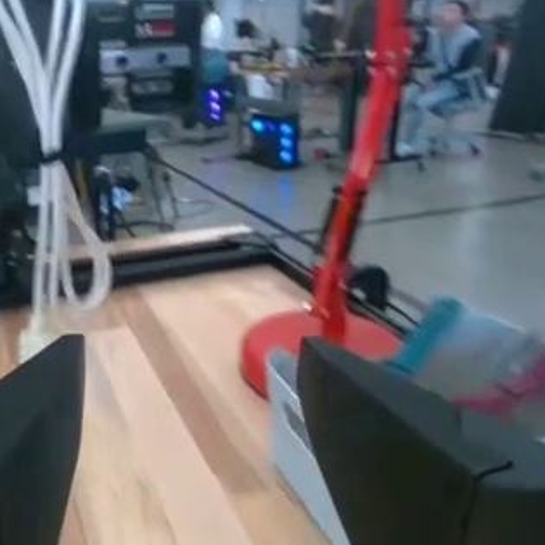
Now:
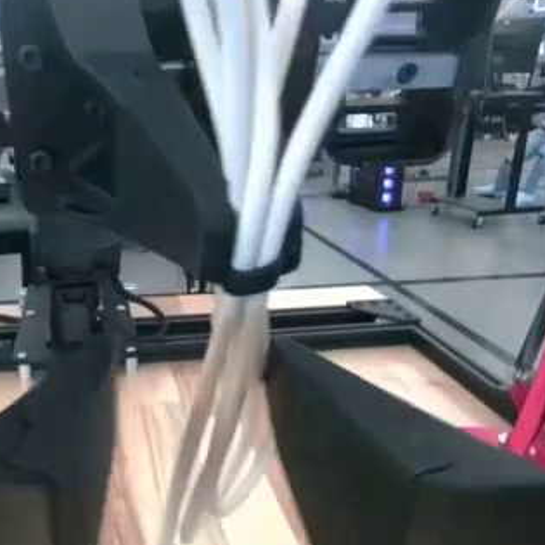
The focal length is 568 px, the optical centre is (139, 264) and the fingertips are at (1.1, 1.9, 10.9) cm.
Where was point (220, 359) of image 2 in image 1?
[49, 217]
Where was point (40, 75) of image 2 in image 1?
out of view
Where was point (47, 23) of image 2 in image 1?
out of view
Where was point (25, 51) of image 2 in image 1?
out of view
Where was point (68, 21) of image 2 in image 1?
out of view
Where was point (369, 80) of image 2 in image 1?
[139, 62]
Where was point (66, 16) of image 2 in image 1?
out of view
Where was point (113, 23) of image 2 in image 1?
out of view
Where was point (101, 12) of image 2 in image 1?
out of view
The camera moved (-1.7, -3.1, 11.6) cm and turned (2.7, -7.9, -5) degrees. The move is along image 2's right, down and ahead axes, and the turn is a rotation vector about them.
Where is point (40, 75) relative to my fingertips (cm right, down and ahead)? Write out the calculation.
In image 1: out of view, so can't triangulate
Depth by eye ≈ 12.6 cm
Right of the camera = (x - centre x) × depth / focal length = (40 - 139) × 12.6 / 568 = -2.2 cm
Down from the camera = (y - centre y) × depth / focal length = (75 - 264) × 12.6 / 568 = -4.2 cm
Offset = (right, down, depth) - fingertips = (-2.2, -4.2, 12.6) - (1.1, 1.9, 10.9) = (-3.3, -6.1, 1.7) cm
Between the fingers? no
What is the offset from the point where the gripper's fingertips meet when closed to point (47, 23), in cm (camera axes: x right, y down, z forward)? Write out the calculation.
In image 1: out of view, so can't triangulate
Depth by eye ≈ 11.9 cm
Right of the camera = (x - centre x) × depth / focal length = (47 - 139) × 11.9 / 568 = -1.9 cm
Down from the camera = (y - centre y) × depth / focal length = (23 - 264) × 11.9 / 568 = -5.0 cm
Offset = (right, down, depth) - fingertips = (-1.9, -5.0, 11.9) - (1.1, 1.9, 10.9) = (-3.0, -6.9, 1.0) cm
Between the fingers? no
